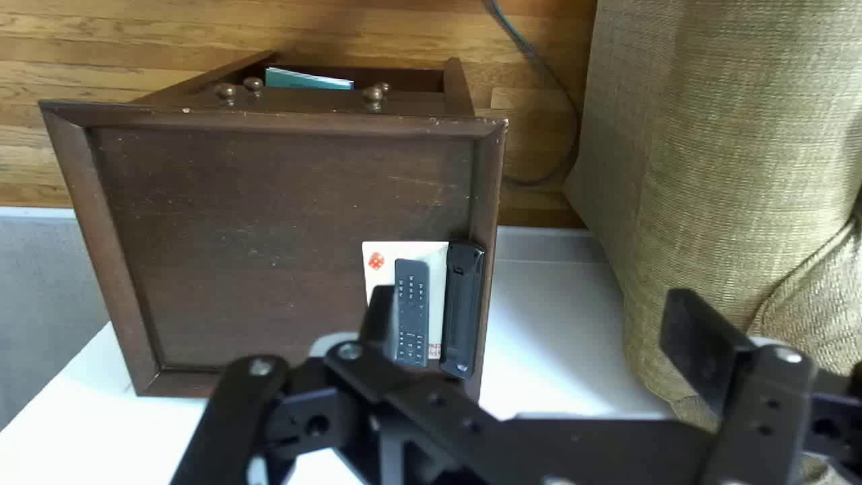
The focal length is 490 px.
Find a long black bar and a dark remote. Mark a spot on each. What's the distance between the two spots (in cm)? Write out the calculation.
Long black bar: pixel (464, 306), depth ≈ 63.1 cm
Dark remote: pixel (411, 312), depth ≈ 64.7 cm
Offset across the image ≈ 7.0 cm
Depth offset = 64.7 − 63.1 = 1.6 cm
Total distance = √(offset across the image² + depth offset²) = √(7.0² + 1.6²) = 7.2 cm
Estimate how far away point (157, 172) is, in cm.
59.5
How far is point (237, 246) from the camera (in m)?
0.642
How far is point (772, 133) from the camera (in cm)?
52.6
